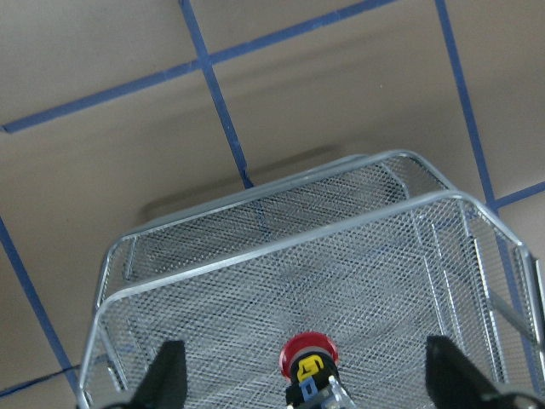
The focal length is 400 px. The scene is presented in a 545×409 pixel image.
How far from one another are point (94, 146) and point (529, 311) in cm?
37.4

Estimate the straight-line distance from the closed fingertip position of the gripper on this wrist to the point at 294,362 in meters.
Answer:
0.165

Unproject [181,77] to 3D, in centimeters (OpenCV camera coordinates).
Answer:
(-8.8, -12.1, 37.6)

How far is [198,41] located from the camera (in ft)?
1.224

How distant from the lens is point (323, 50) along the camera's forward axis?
1.264ft

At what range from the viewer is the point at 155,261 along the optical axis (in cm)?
39.1

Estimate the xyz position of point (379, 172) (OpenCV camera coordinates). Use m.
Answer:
(0.107, -0.033, 0.402)

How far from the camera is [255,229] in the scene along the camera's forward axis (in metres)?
0.398

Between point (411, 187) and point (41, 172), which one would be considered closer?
point (41, 172)

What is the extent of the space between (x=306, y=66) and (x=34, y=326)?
1.223ft

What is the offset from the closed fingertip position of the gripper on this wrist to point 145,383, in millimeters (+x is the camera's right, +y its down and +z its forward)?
(-49, -5, -45)

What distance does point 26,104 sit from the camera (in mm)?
366

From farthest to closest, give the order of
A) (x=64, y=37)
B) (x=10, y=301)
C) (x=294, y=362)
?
(x=10, y=301)
(x=64, y=37)
(x=294, y=362)

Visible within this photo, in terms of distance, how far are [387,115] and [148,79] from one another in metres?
0.236

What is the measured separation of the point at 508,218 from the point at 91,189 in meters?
0.433

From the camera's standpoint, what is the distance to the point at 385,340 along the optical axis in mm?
387

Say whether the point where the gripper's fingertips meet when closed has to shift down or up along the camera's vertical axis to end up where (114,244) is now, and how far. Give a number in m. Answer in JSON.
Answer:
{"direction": "up", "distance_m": 0.029}

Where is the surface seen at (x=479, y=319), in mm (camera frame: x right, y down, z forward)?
(156, 88, 300)

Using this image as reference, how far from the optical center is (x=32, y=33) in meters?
0.358

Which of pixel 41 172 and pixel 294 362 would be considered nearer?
pixel 294 362

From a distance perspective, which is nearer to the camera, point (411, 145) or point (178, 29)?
point (178, 29)

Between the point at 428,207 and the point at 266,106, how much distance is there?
0.654ft

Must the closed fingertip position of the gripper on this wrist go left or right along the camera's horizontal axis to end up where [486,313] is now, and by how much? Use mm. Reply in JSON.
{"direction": "right", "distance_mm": 147}

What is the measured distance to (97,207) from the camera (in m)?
0.384

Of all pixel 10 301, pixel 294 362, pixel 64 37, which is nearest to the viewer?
pixel 294 362

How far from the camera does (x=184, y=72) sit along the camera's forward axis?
376 mm

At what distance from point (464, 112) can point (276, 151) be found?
199mm
